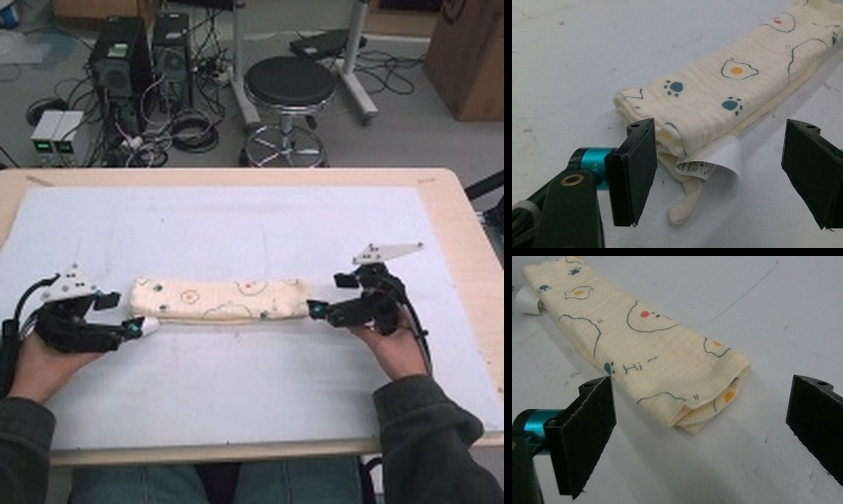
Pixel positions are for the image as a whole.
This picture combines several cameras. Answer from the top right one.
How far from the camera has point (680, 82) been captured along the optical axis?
175 mm

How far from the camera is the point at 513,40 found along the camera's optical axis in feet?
0.775

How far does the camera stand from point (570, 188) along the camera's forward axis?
0.065m

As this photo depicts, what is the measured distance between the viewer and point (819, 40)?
204mm

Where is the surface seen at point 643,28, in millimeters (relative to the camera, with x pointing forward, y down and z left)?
(256, -108, 37)

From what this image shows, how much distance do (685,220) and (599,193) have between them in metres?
0.052

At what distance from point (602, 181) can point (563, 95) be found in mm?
139

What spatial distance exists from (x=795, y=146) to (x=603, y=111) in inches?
5.67

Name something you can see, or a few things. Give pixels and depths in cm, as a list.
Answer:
- cloth [727,88]: 16.6 cm

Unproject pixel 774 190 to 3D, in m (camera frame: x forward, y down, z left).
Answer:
(0.144, 0.045, -0.064)

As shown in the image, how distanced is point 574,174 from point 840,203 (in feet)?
0.272

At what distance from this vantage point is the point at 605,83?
0.202 meters

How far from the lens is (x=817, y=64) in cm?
21.8

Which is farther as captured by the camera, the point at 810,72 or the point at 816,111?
the point at 810,72

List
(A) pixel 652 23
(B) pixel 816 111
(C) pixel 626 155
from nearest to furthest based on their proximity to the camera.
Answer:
1. (C) pixel 626 155
2. (B) pixel 816 111
3. (A) pixel 652 23

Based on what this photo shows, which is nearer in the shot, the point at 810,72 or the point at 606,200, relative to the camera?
the point at 606,200

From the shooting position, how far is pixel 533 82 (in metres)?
0.201

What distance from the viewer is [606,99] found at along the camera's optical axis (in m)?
0.191
